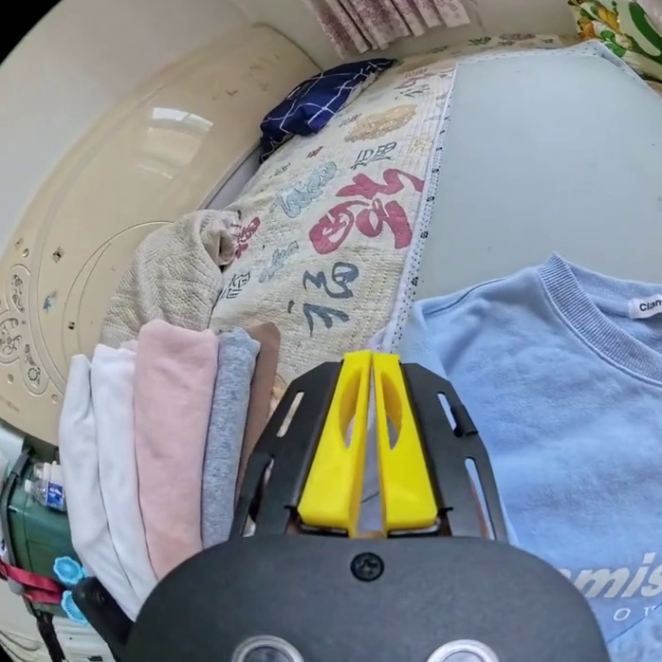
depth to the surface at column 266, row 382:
0.377 meters
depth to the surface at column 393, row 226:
0.376 meters
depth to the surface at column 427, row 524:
0.051 meters
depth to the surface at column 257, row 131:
1.151 meters
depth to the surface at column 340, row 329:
0.352 meters
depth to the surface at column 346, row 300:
0.368 meters
